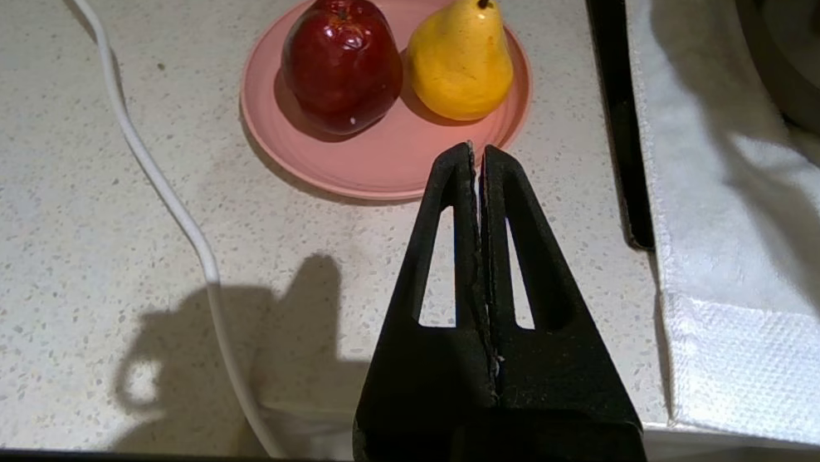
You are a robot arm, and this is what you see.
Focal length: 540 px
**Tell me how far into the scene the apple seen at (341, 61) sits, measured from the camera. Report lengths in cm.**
Roughly 31.4 cm.

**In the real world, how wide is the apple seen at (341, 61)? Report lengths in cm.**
About 7.7 cm, judging by the image.

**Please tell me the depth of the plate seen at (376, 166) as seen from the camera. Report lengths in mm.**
Close to 358 mm.

